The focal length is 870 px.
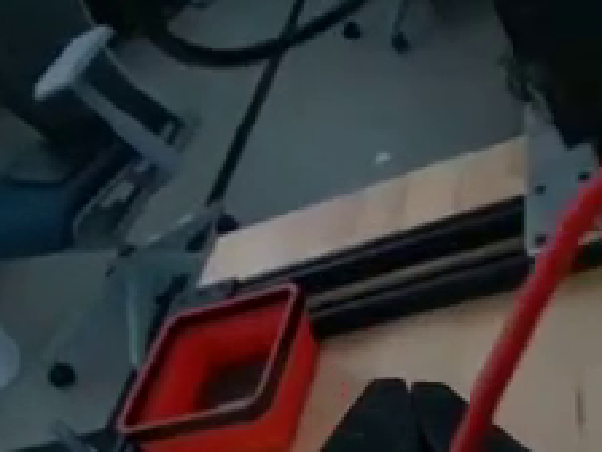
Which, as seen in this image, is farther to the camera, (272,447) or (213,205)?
(213,205)

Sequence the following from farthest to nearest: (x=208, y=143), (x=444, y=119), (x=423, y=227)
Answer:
(x=208, y=143) → (x=444, y=119) → (x=423, y=227)

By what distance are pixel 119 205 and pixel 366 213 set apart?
1451 millimetres

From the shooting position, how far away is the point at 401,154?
242.1cm

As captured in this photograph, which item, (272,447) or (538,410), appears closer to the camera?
(538,410)

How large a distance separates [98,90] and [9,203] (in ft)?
1.371

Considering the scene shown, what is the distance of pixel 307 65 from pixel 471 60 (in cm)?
82.2

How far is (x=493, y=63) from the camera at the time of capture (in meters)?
2.572

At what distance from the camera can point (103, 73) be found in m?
1.926

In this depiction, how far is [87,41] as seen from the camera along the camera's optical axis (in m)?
1.863

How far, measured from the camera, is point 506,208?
0.585m

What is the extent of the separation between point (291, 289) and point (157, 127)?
1549mm

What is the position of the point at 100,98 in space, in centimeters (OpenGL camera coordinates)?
(-43.1, 27.4, -192.6)

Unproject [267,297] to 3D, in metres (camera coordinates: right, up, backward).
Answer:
(-0.022, -0.049, -0.592)

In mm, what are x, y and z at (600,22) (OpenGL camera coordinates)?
(43, 29, -124)

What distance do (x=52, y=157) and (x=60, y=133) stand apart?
0.071 m

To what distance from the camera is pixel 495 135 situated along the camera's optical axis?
2.244m

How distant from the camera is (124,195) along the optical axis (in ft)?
6.765

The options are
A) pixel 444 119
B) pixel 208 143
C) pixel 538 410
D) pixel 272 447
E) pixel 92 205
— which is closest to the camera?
pixel 538 410

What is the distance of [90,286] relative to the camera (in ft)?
9.149

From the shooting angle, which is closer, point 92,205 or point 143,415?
point 143,415

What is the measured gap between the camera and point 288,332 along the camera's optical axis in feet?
1.818

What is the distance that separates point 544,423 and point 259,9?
3787mm
